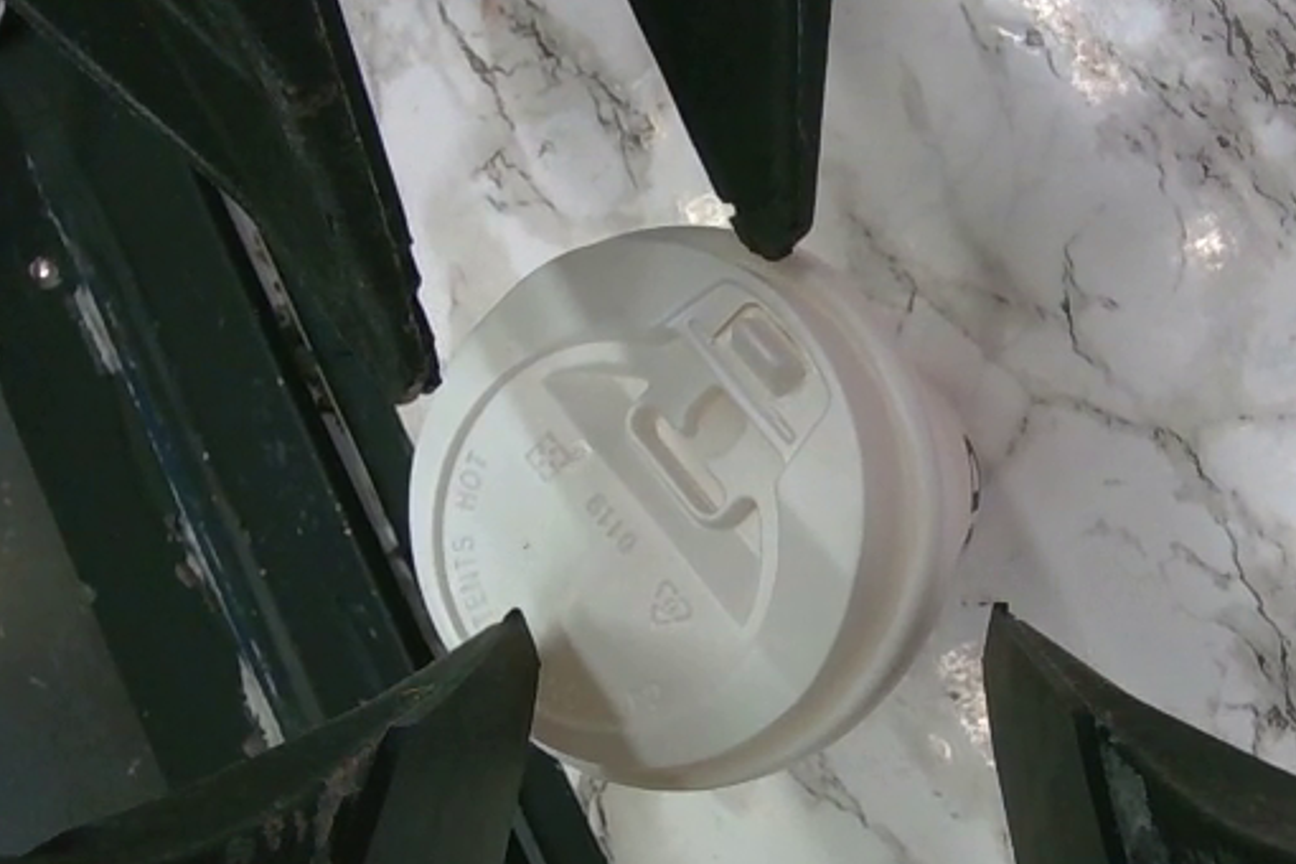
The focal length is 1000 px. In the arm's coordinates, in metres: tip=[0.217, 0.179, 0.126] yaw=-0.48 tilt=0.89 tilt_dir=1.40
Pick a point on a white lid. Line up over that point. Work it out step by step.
White lid: pixel (679, 461)
Going straight down, the gripper lands at: (756, 648)
Offset right in the image ≈ -0.009 m
Offset up in the image ≈ 0.027 m
Image right, in the arm's axes = (cos(yaw), sin(yaw)) = (cos(-0.48), sin(-0.48)) = (0.887, -0.462)
Image up, in the arm's axes = (-sin(yaw), cos(yaw)) = (0.462, 0.887)
Move = offset right × image right + offset up × image up = -0.009 × (0.887, -0.462) + 0.027 × (0.462, 0.887) = (0.004, 0.028) m
Target = tip + move = (0.217, 0.179) + (0.004, 0.028) = (0.221, 0.207) m
Distance to move = √(0.004² + 0.028²) = 0.028 m
Lined up already (within 0.02 m)? 0.028 ≥ 0.02, so no
